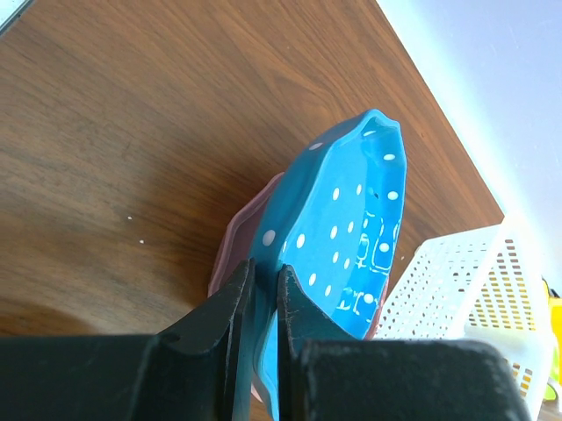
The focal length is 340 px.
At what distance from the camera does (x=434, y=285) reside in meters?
0.33

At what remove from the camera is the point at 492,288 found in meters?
0.43

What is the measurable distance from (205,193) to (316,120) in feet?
0.42

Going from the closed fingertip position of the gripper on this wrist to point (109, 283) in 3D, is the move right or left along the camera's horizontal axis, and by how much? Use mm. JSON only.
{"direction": "left", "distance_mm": 100}

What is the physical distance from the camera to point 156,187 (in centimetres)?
22.3

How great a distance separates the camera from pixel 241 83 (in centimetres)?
26.0

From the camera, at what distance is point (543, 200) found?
1.894 ft

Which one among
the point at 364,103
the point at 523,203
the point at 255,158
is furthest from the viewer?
the point at 523,203

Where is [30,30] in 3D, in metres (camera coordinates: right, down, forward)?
(-0.135, -0.097, 0.179)

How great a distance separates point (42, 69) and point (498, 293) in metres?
0.51

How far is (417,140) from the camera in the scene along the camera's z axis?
417 mm

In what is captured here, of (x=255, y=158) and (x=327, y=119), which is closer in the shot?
(x=255, y=158)

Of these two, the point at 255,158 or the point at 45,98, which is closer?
the point at 45,98

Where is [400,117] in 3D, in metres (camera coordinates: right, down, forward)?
(0.132, -0.110, 0.393)

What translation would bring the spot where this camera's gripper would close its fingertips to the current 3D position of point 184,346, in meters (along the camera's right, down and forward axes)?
(-0.012, 0.002, -0.081)

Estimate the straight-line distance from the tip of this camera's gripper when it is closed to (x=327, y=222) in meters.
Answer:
0.08

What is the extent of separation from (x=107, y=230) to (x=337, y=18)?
276mm

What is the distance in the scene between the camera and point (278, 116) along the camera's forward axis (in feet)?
0.93

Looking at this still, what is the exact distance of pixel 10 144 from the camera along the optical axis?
17.5 centimetres

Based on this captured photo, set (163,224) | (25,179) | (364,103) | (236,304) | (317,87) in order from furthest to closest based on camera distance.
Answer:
(364,103) → (317,87) → (163,224) → (25,179) → (236,304)

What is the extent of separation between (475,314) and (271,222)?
44.4 cm

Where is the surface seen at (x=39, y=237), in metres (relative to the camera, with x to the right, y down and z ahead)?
(-0.135, 0.013, 0.184)

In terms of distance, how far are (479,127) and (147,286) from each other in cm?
49.6

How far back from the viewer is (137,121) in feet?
0.70

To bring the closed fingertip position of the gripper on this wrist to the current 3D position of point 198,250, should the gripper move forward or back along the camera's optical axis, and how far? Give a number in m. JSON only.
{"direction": "forward", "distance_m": 0.095}

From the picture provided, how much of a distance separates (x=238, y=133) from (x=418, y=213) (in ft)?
0.87
